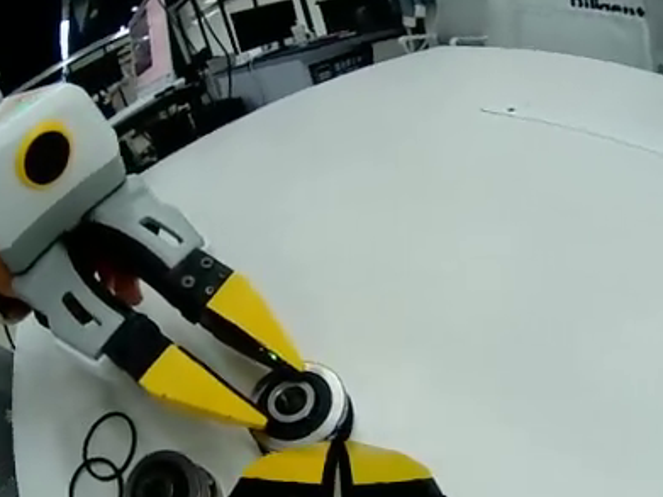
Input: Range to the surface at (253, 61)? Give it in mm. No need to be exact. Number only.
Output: 2232
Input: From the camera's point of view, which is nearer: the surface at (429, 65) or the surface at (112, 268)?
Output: surface at (112, 268)
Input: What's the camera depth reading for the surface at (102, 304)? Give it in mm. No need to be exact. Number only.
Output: 117
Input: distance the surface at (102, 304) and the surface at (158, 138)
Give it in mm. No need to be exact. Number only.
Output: 3616
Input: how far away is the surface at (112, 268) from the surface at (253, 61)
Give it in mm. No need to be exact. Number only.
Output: 2502
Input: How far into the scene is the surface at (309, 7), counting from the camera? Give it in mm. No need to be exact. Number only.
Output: 3483
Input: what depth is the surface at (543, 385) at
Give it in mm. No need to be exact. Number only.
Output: 122
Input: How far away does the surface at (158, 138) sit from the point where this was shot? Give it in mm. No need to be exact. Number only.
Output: 3150
